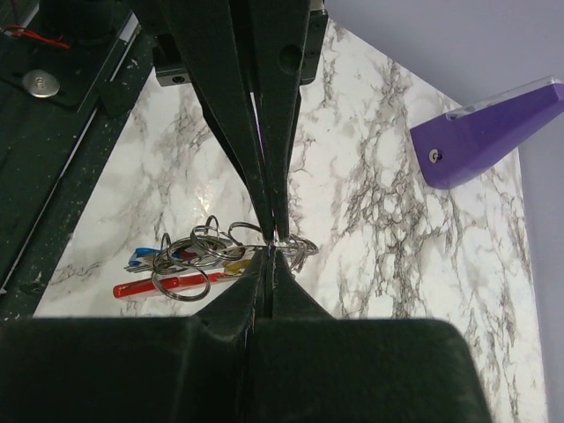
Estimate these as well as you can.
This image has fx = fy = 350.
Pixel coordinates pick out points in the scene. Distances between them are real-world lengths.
How distant is point <241, 29> from point <348, 97>? Tell me briefly. Answer: Approximately 45.6 cm.
How distant is point <332, 278> from point <534, 166>? Tell me briefly. Answer: Approximately 56.8 cm.
How distant is point <329, 82> from point <511, 154>? Tell me briefly. Answer: Approximately 46.2 cm.
Is the distance from the camera to point <348, 97> smaller than the distance from the camera to point <534, 166>? (Y/N) Answer: Y.
camera to point <437, 248> distance pls
Tell me briefly. Answer: Looks like 52.9 cm.
